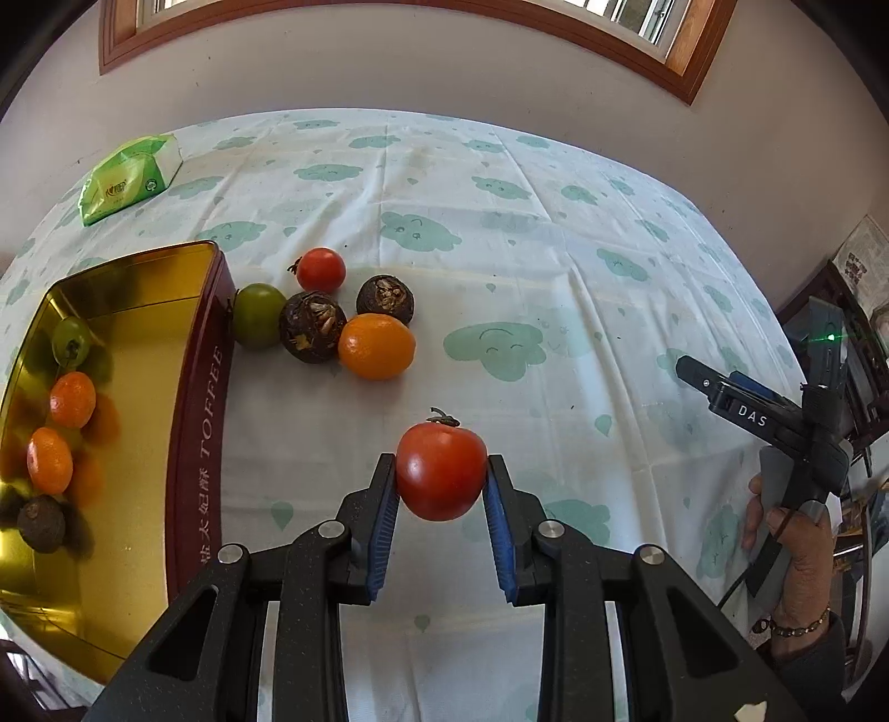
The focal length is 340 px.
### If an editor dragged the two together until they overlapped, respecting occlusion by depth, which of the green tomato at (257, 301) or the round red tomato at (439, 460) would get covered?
the green tomato

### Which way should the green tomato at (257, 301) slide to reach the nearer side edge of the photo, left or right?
left

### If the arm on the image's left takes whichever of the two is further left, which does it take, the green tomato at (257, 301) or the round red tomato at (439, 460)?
the green tomato

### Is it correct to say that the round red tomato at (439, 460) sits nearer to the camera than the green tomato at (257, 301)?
yes

